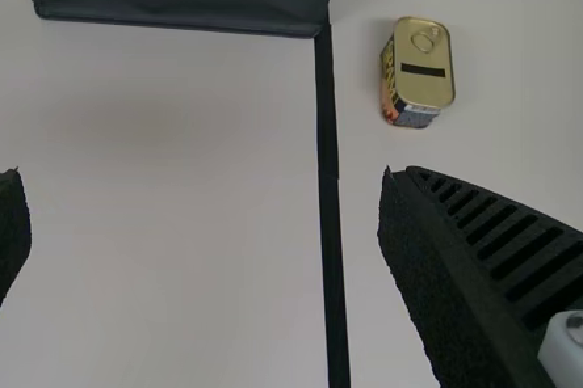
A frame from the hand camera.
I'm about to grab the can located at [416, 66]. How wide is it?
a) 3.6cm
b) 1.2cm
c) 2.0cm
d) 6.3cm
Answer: d)
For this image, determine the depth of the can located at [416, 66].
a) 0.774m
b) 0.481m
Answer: b)
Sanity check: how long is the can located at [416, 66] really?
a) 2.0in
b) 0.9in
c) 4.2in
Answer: c)
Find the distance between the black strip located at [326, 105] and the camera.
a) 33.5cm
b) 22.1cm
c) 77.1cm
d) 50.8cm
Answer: d)
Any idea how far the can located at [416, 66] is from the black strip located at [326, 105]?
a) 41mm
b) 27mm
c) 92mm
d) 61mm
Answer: c)
